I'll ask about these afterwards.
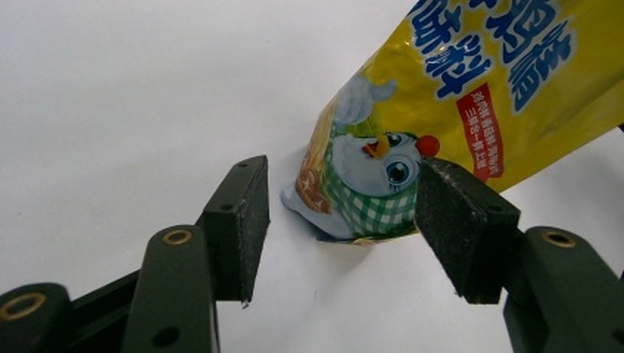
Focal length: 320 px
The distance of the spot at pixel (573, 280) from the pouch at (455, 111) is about 0.08 metres.
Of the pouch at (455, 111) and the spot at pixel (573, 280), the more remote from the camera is the pouch at (455, 111).
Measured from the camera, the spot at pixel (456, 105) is 0.12 metres away.
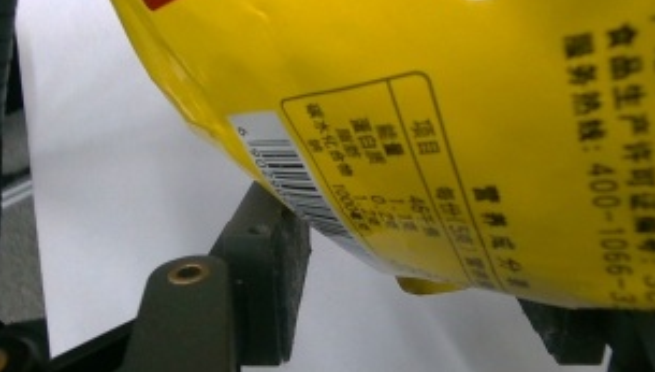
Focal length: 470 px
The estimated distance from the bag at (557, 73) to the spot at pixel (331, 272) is 0.13 metres.
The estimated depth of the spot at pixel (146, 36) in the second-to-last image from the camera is 0.21 metres.
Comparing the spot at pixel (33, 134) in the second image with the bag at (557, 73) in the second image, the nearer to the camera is the bag at (557, 73) in the second image.
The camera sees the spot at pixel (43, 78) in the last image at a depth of 0.27 metres.
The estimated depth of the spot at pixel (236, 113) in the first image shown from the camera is 0.21 metres.
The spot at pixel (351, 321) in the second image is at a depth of 0.15 metres.
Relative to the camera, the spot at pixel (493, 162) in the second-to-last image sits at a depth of 0.09 metres.
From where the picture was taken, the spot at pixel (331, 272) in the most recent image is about 0.17 metres away.
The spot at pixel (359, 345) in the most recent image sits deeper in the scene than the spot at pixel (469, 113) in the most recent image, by 0.10 metres.
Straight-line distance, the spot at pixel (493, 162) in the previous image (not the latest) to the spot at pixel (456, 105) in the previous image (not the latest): 0.04 metres.
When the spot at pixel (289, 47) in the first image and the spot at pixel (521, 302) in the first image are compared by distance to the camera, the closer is the spot at pixel (521, 302) in the first image.
